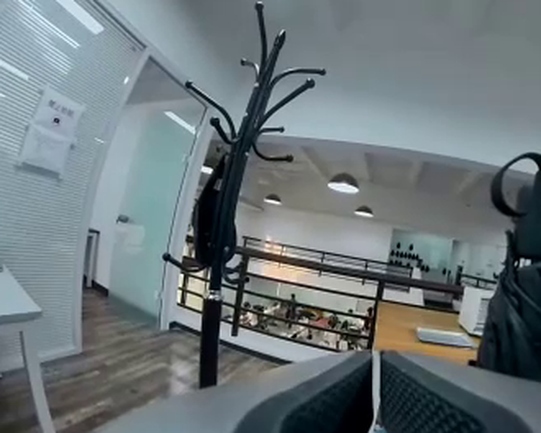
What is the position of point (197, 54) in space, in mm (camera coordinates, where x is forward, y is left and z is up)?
(2364, 821, 1568)

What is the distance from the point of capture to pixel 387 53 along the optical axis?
6.646 ft

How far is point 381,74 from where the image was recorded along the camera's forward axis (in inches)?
80.23

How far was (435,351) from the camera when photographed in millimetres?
792

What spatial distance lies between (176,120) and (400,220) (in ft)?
10.31

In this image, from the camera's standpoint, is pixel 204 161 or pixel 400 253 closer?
pixel 204 161

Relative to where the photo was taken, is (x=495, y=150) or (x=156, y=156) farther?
(x=156, y=156)

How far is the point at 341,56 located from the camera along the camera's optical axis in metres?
2.24

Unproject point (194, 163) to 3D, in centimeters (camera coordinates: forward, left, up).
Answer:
(271.3, 80.9, 54.7)

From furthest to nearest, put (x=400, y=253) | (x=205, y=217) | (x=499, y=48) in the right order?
(x=400, y=253)
(x=499, y=48)
(x=205, y=217)

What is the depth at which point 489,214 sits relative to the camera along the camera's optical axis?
2.67m

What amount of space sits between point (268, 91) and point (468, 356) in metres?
1.25

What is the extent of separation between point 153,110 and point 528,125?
3519 mm

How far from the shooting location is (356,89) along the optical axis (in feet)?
7.00

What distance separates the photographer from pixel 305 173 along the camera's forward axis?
4092 mm

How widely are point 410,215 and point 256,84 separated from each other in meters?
3.33

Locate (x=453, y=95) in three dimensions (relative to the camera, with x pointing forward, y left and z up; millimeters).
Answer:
(1704, -1567, 1170)

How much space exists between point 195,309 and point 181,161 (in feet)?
5.15

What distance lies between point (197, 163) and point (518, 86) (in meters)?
3.39

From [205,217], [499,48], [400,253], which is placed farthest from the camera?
[400,253]

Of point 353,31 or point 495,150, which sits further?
point 353,31

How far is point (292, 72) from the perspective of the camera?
0.71 metres

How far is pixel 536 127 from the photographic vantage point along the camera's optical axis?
1302mm
